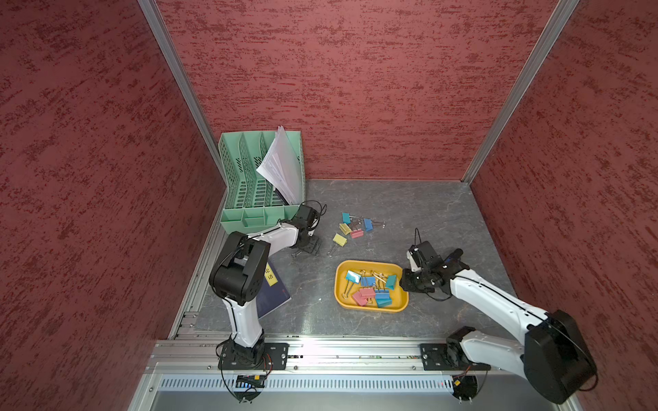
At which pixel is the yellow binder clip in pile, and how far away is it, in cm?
(343, 227), 103.4 cm
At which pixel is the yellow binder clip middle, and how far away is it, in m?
(339, 239), 1.005 m
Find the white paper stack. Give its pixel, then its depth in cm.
(282, 166), 96.1 cm
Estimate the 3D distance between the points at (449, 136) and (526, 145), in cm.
28.0
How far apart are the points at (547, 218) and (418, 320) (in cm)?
53.2
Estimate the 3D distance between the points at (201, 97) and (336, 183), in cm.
65.9
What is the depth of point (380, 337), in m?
0.803
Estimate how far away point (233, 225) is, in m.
0.995
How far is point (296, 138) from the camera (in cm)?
106.2
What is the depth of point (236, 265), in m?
0.532
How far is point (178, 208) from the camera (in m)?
0.881
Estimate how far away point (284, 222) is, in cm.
73.0
